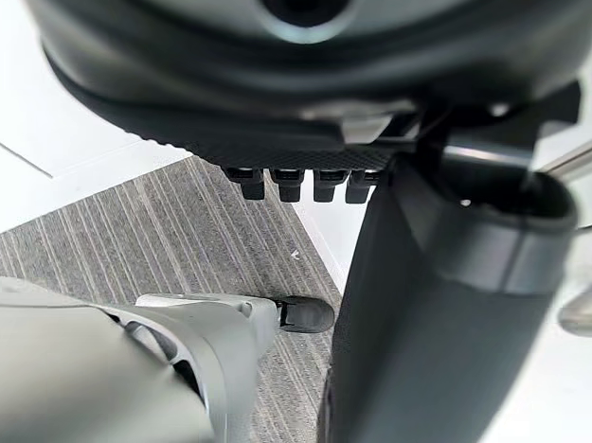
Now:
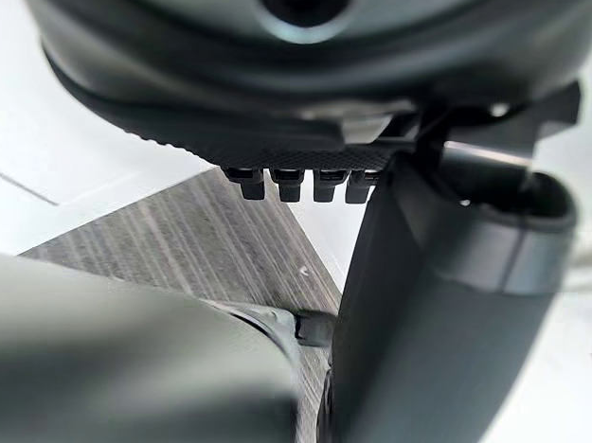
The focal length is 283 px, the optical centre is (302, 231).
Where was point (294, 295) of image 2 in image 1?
[284, 279]
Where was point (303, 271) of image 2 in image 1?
[294, 255]
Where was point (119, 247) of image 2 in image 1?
[113, 223]
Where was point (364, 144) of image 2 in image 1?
on the gripper
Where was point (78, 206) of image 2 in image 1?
[73, 180]
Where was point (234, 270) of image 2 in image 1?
[225, 251]
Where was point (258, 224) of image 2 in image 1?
[251, 207]
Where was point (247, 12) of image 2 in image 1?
moved
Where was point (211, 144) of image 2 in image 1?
on the gripper
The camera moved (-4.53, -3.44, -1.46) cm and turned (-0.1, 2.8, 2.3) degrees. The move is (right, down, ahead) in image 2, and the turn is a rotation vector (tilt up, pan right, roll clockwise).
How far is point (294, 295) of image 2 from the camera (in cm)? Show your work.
In image 1: (284, 279)
Lens distortion: small
Corrected for the turn = (284, 279) rotated by (0.1, -2.8, -2.3) degrees = (272, 280)
Disparity in x = 272 − 294 = -22 px
Pixels from centre = 272 − 302 = -30 px
Depth = (focal length × move right − pixels from centre × move ahead) ÷ disparity = (283 × (-4.53) − (-30) × (-1.46)) ÷ (-22) = (-1281.99 − 43.8) ÷ (-22) = -1325.79 ÷ (-22) = 60.3 cm
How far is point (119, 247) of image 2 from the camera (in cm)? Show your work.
In image 1: (113, 223)
Lens distortion: small
Corrected for the turn = (113, 223) rotated by (0.1, -2.8, -2.3) degrees = (92, 230)
Disparity in x = 92 − 119 = -27 px
Pixels from centre = 92 − 302 = -210 px
Depth = (focal length × move right − pixels from centre × move ahead) ÷ disparity = (283 × (-4.53) − (-210) × (-1.46)) ÷ (-27) = (-1281.99 − 306.6) ÷ (-27) = -1588.59 ÷ (-27) = 58.8 cm
